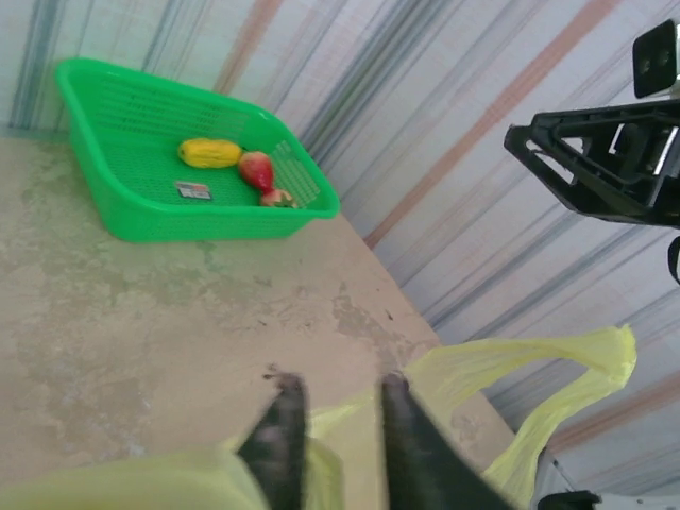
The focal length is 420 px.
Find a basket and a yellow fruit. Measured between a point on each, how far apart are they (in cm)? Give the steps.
Basket: pixel (133, 117), depth ≈ 59.2 cm
Yellow fruit: pixel (202, 153), depth ≈ 64.1 cm
Gap across the image ≈ 9.4 cm
Depth gap = 64.1 - 59.2 = 4.9 cm
Straight-line distance = √(gap across the image² + depth gap²) = √(9.4² + 4.9²) = 10.6 cm
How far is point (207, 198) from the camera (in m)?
0.629
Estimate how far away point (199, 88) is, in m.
0.644
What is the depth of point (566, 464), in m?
0.746
